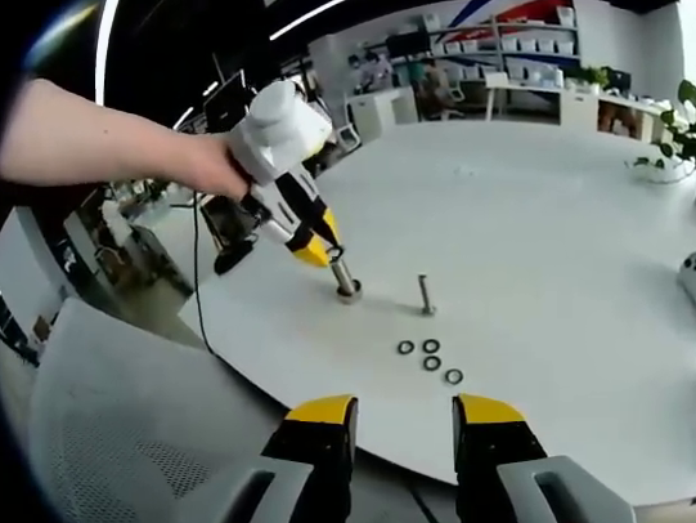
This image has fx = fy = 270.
Behind the point at (209, 153), at a greater camera distance, sits the point at (359, 371), by 7 cm.
The z-distance from the camera to the point at (273, 226) is 26 cm.
The camera is separated from the point at (281, 284) by 47 cm.
